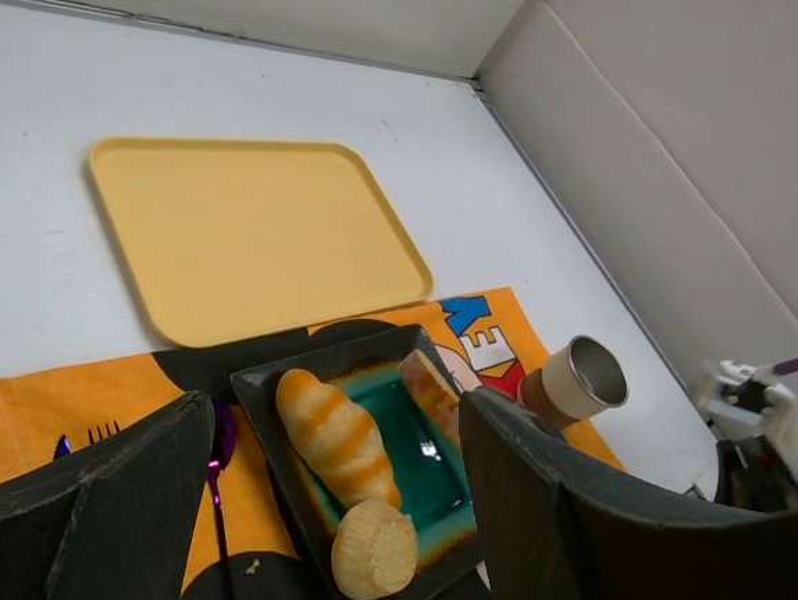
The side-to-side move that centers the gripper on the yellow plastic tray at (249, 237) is 3.6 inches left.
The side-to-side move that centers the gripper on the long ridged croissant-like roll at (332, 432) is 0.4 inches left.
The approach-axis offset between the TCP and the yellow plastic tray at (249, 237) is 12.2 inches.
